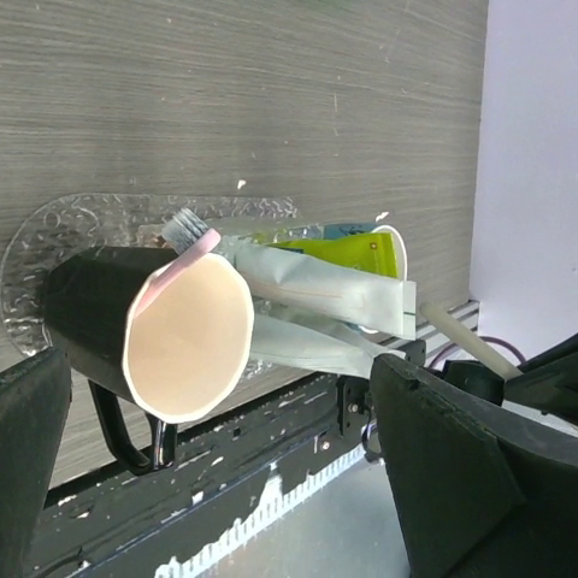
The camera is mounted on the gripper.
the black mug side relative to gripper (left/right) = left
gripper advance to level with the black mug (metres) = 0.054
